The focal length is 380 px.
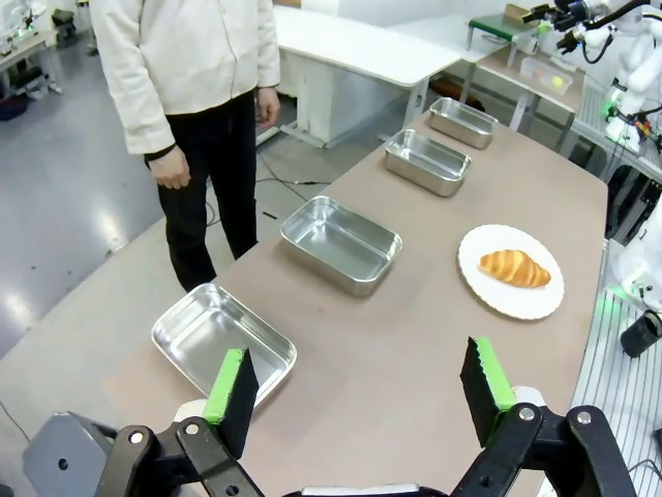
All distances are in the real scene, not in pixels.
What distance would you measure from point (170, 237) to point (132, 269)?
0.639 metres

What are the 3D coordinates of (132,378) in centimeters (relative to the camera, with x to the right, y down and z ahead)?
(-28.5, 17.9, 47.0)

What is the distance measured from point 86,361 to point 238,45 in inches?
55.61

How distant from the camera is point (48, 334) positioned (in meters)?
1.392

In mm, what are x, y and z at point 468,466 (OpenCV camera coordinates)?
(186, 288, 430)

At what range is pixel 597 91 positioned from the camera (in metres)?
1.943

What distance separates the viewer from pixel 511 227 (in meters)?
0.743

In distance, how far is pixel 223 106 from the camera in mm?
869

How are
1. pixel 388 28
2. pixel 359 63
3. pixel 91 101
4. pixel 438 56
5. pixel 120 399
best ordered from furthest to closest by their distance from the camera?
pixel 91 101, pixel 388 28, pixel 438 56, pixel 359 63, pixel 120 399

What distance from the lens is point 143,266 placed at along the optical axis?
1.696 m

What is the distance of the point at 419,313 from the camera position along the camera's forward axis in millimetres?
589

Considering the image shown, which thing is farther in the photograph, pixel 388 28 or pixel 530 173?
pixel 388 28

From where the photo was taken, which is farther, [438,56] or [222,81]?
[438,56]

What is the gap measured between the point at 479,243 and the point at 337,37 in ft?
4.128

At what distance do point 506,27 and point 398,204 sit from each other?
1.868 metres

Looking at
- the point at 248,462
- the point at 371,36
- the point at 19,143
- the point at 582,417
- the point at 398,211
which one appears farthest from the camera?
the point at 19,143

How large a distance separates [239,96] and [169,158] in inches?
11.55

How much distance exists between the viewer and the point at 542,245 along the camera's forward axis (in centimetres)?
69.2

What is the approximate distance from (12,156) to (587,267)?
3678 millimetres

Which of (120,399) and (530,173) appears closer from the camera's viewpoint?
(120,399)

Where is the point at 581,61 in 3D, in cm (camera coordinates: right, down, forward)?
(180.4, -138.2, 201.3)

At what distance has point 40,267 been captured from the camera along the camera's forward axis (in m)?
1.615

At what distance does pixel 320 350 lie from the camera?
534mm
